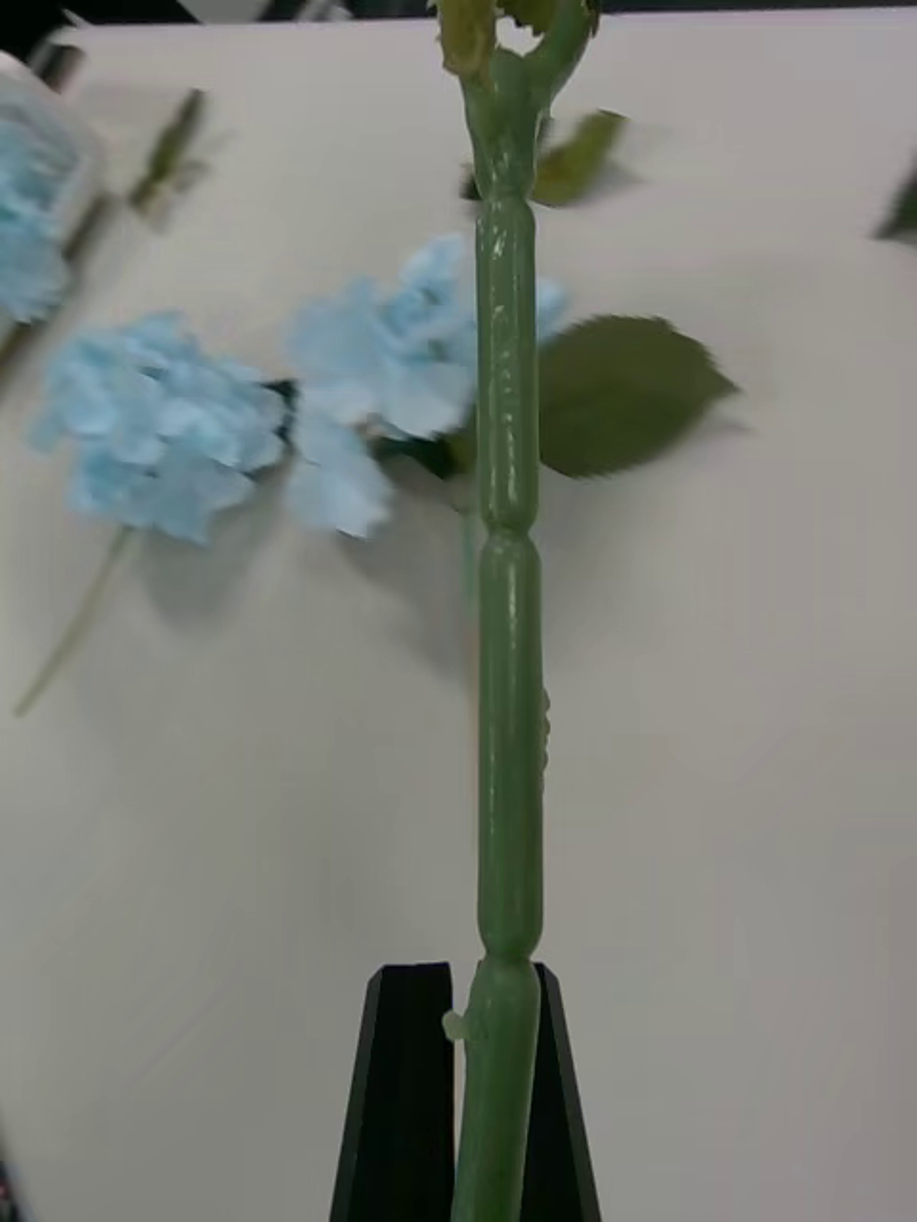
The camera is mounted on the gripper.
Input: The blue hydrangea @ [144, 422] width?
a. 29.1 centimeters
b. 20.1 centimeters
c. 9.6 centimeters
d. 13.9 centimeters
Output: d. 13.9 centimeters
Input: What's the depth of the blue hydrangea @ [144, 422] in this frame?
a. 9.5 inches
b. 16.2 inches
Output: b. 16.2 inches
